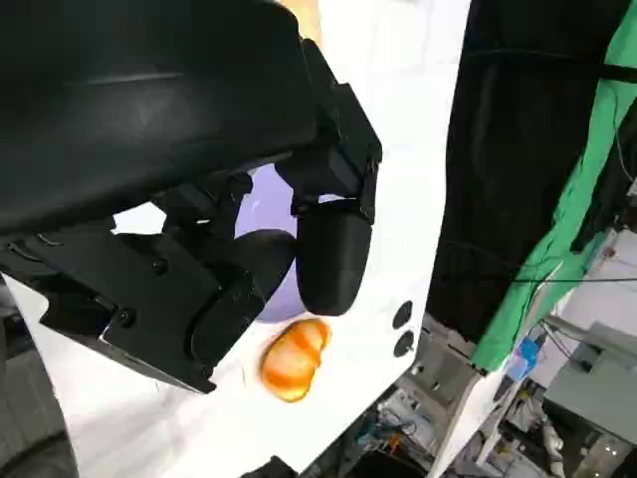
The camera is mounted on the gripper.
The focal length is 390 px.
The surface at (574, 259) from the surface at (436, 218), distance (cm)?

74.6 centimeters

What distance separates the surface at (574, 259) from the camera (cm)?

112.7 centimeters

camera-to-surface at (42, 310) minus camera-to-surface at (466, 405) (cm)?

-90.9 centimeters

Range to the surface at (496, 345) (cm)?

97.6 centimeters

